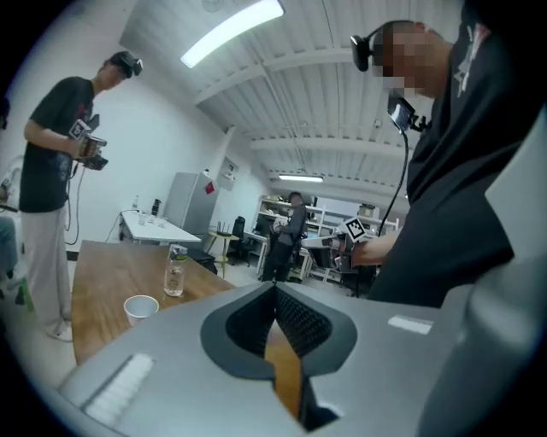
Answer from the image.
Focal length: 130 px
nearest pick (point (354,145), point (172,155)) - point (172,155)
depth to point (299,108) - 1.6 m
point (204,225) distance from lens - 1.8 m
